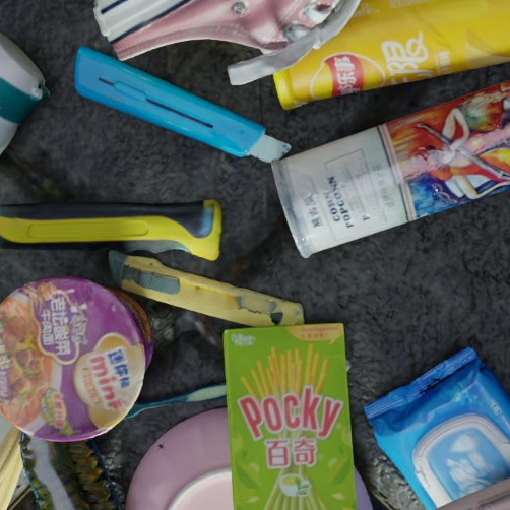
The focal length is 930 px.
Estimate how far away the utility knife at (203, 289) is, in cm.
68.3
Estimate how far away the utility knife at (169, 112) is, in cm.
66.1
